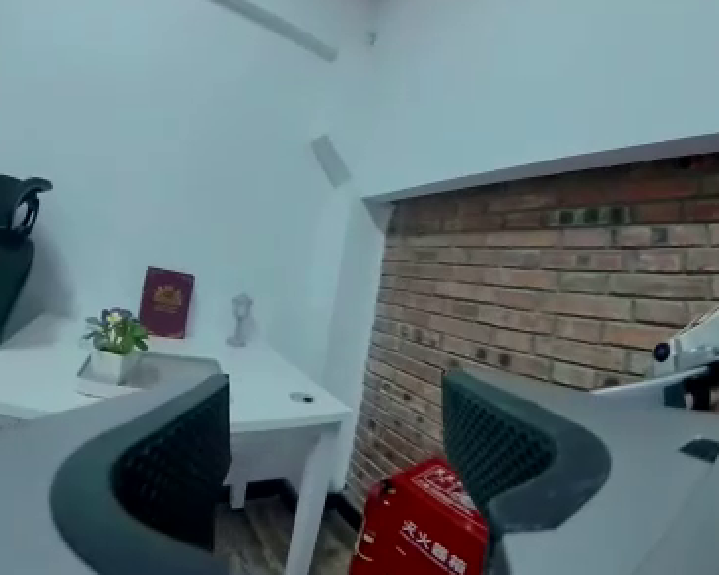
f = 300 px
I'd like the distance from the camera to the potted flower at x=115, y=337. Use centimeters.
About 44.9 centimeters
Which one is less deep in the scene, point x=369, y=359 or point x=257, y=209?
Point x=257, y=209
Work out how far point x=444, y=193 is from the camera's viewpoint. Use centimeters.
About 101.9 centimeters
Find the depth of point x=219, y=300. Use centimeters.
About 101.7 centimeters
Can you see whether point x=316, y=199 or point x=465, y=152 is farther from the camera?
Point x=316, y=199
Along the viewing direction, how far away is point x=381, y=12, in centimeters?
About 121.0 centimeters
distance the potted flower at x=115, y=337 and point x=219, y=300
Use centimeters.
About 57.4 centimeters
